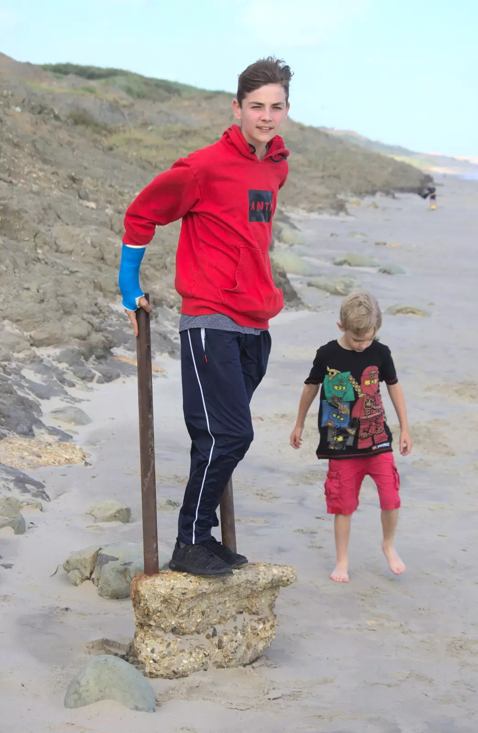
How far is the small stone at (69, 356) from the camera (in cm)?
662.5
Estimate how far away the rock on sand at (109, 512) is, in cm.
409.0
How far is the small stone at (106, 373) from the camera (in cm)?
665.2
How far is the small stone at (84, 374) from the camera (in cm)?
647.7
